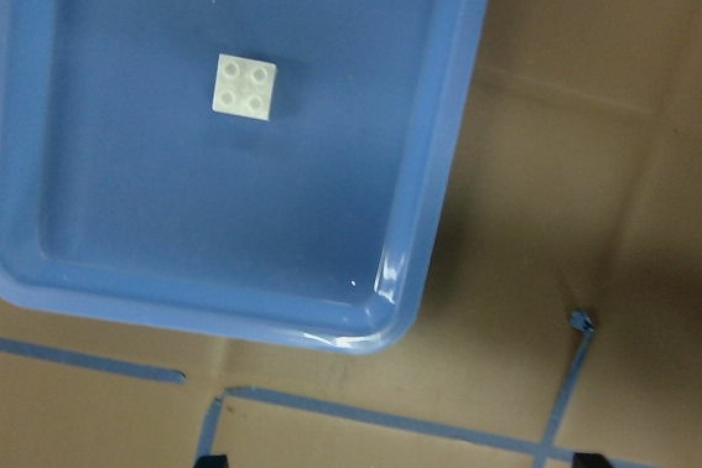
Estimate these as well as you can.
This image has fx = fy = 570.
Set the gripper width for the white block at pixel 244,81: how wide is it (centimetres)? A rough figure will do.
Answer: 3cm.
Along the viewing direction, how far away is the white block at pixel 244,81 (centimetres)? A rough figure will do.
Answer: 36cm.
